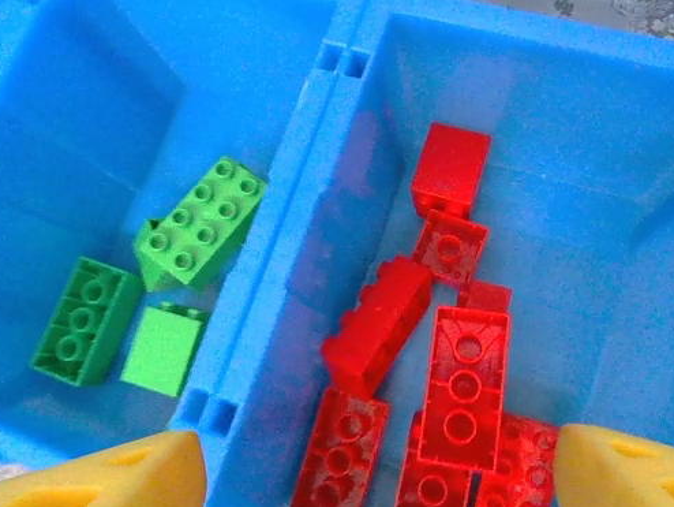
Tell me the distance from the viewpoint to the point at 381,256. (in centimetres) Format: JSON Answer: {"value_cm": 29.1}
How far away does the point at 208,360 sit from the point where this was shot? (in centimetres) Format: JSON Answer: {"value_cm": 18.3}
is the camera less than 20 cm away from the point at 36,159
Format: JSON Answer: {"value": false}
